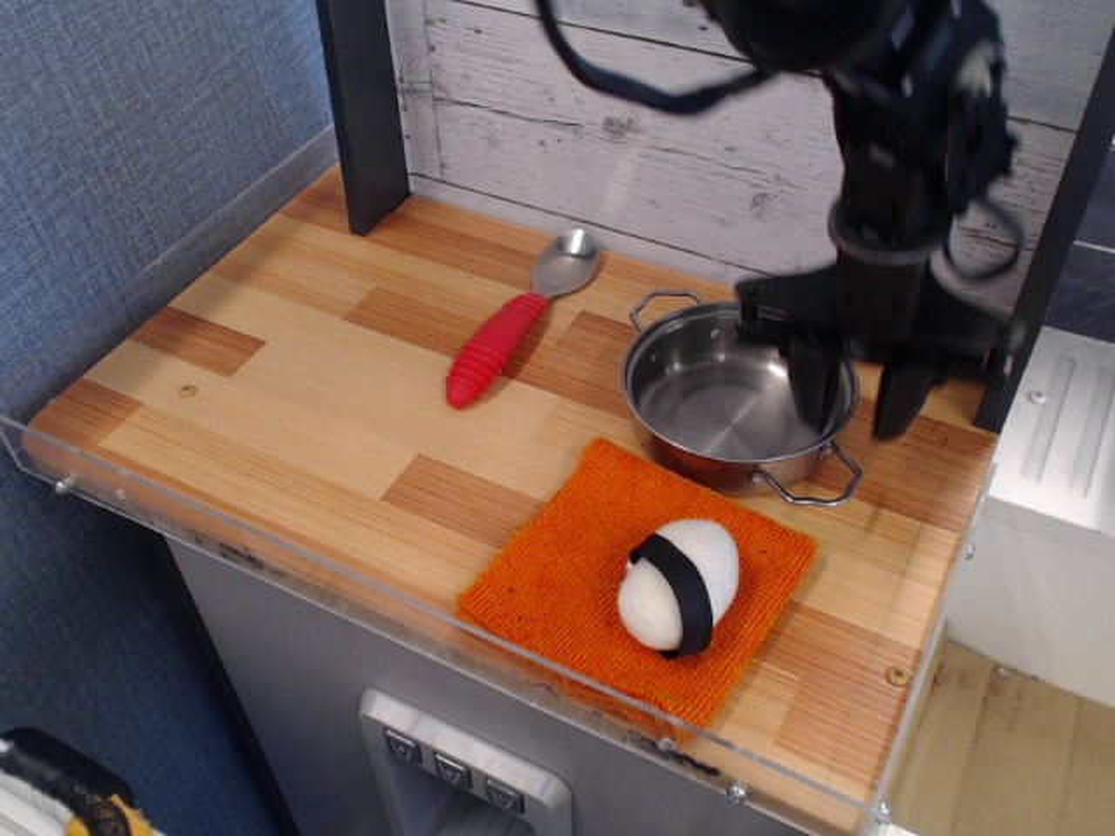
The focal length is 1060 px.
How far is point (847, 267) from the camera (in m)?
0.370
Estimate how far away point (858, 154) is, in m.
0.338
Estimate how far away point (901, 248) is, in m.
0.350
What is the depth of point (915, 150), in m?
0.330
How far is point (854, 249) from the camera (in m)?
0.353
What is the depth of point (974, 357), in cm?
40.0
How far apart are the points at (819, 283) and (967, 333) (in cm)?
5.7
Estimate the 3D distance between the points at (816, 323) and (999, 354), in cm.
6.8
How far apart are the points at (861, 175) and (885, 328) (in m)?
0.068
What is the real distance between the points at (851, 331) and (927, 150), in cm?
8.1
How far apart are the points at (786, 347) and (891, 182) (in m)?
0.100
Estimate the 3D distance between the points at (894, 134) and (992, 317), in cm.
9.1
